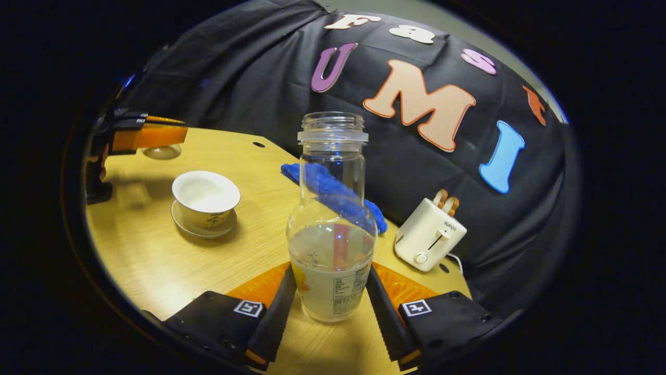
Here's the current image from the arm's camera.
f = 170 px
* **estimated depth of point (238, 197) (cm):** 18.1
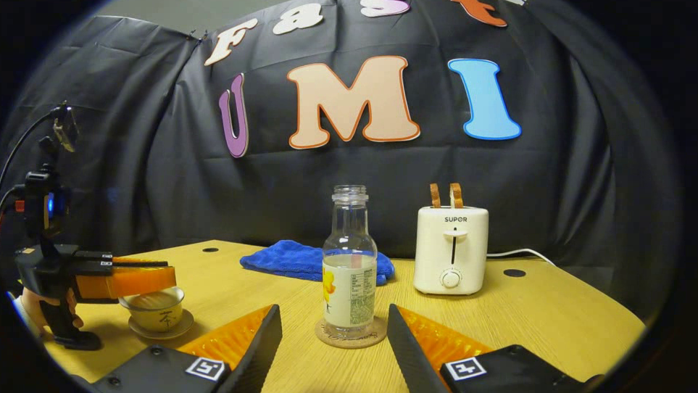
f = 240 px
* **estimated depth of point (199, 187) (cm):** 78.4
